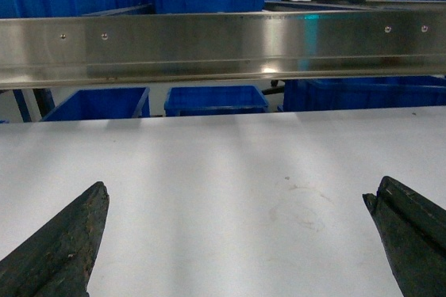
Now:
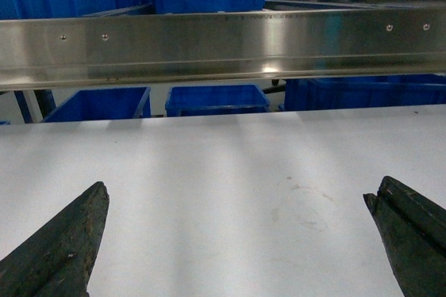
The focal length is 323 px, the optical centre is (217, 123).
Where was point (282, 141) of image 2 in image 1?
[281, 141]
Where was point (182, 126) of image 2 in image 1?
[181, 126]
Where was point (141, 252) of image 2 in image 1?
[139, 251]
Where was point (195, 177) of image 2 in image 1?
[194, 177]
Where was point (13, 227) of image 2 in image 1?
[11, 226]
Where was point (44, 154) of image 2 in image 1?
[43, 152]
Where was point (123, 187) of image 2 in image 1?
[121, 186]
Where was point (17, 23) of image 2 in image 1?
[17, 22]
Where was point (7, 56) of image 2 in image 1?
[7, 55]
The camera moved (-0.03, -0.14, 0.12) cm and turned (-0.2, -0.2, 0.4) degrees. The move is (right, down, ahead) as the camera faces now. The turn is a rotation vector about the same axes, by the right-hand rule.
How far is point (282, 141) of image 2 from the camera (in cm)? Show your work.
In image 1: (281, 141)
Lens distortion: small
With the camera's turn undone = (281, 141) rotated by (0.2, 0.2, -0.4) degrees = (282, 139)
Disparity in y = 139 - 141 = -2 px, too small to triangulate
Estimated depth ≈ 49.8 cm
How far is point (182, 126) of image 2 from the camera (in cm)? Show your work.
In image 1: (181, 126)
Lens distortion: small
With the camera's turn undone = (181, 126) rotated by (0.2, 0.2, -0.4) degrees = (182, 125)
Disparity in y = 125 - 126 = -1 px, too small to triangulate
Estimated depth ≈ 53.9 cm
